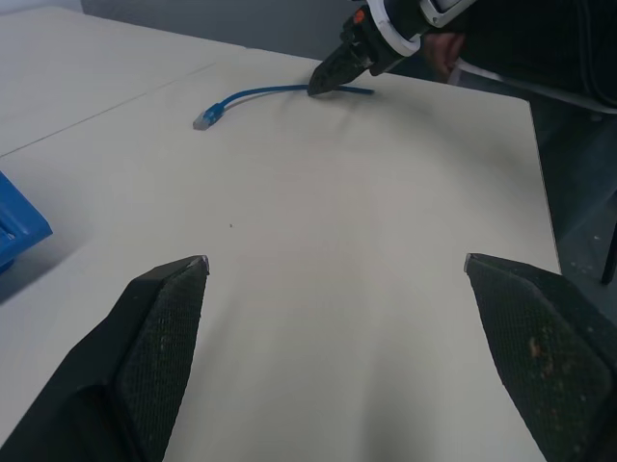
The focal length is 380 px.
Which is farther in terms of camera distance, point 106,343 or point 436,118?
point 436,118

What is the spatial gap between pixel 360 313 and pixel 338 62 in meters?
0.26

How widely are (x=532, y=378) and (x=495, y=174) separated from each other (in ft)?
0.93

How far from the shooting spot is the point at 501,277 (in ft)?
0.28

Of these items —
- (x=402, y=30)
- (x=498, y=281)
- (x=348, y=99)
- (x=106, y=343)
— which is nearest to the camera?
(x=106, y=343)

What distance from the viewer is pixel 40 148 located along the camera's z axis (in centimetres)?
31.0

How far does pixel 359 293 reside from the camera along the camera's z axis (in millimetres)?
210

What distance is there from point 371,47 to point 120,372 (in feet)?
1.14

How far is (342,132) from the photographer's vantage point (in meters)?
0.36

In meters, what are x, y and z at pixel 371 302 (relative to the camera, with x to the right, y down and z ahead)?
(0.033, 0.038, 0.206)

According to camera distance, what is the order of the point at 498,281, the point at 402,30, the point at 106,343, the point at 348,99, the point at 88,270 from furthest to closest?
1. the point at 348,99
2. the point at 402,30
3. the point at 88,270
4. the point at 498,281
5. the point at 106,343

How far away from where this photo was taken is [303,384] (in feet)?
0.55

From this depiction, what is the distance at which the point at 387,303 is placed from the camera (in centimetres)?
20.6

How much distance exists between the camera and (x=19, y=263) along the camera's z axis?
21.1cm

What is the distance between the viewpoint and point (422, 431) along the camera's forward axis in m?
0.15

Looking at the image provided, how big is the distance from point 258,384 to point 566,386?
4.93 inches

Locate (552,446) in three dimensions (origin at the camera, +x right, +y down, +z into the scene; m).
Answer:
(0.043, 0.038, 0.067)

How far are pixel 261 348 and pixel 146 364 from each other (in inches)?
4.62

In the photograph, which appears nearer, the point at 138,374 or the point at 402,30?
the point at 138,374

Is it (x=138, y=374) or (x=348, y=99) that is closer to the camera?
(x=138, y=374)

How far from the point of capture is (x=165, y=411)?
7.2 centimetres

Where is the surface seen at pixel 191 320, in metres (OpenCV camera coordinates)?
(-0.028, 0.021, 0.090)

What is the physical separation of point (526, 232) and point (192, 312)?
0.810 feet
